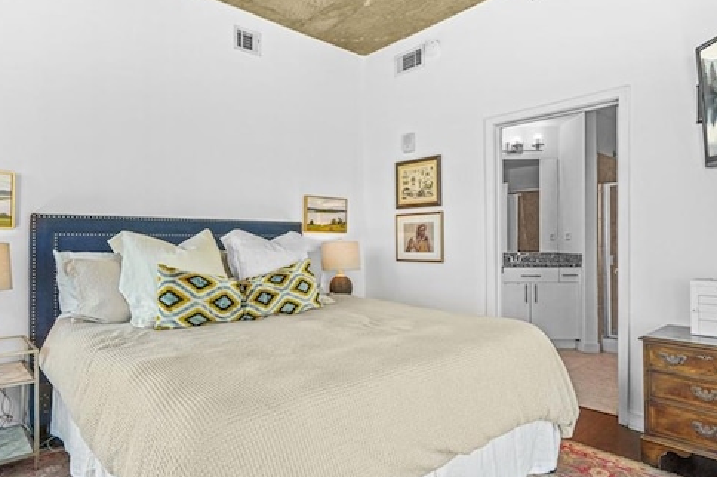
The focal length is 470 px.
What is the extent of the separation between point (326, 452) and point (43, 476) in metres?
1.93

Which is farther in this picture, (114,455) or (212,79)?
(212,79)

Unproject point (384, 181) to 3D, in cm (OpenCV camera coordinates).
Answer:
(26, -56, 464)

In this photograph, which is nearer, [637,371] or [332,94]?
[637,371]

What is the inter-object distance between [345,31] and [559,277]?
10.9ft

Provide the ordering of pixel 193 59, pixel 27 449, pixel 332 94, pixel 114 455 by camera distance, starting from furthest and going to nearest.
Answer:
pixel 332 94
pixel 193 59
pixel 27 449
pixel 114 455

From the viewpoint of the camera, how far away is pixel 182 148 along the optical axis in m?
3.55

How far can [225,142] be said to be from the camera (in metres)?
3.80

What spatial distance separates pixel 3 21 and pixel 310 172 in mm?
2365

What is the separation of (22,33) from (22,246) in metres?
1.30

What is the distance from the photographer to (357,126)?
481 centimetres

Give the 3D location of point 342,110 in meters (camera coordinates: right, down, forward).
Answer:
(-0.15, -1.26, 4.68)

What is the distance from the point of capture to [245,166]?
3.92 meters

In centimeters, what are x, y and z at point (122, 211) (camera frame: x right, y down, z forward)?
(-164, -19, 324)

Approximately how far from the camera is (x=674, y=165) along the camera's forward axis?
285 cm

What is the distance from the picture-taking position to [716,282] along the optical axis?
95.4 inches

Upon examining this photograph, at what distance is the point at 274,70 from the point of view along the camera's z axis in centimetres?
414

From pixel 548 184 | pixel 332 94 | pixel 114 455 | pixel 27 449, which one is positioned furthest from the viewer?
pixel 548 184

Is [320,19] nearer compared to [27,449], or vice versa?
[27,449]

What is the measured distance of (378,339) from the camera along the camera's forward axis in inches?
78.8

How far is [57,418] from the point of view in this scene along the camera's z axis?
2.60 m

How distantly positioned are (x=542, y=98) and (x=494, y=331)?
2100mm

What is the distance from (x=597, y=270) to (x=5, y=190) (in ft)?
17.2
